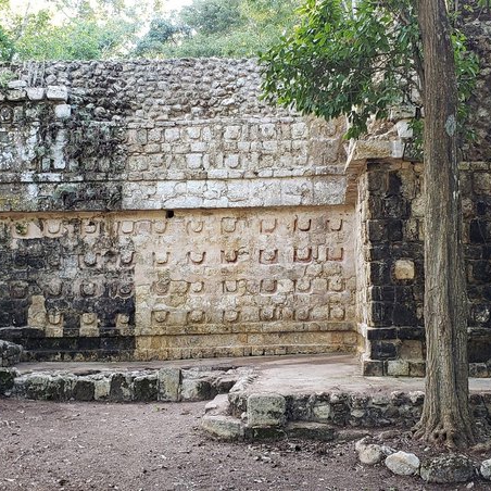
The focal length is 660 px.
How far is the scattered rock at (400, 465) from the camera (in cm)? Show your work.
Opposite edges: (384, 460), (420, 467)
True size ~ 27.6 cm
Size in pixels = sqrt((420 - 384)**2 + (467 - 460)**2) = 37 px
Distance = focal length * true size / size in pixels = 660 * 27.6 / 37 = 492.3 cm
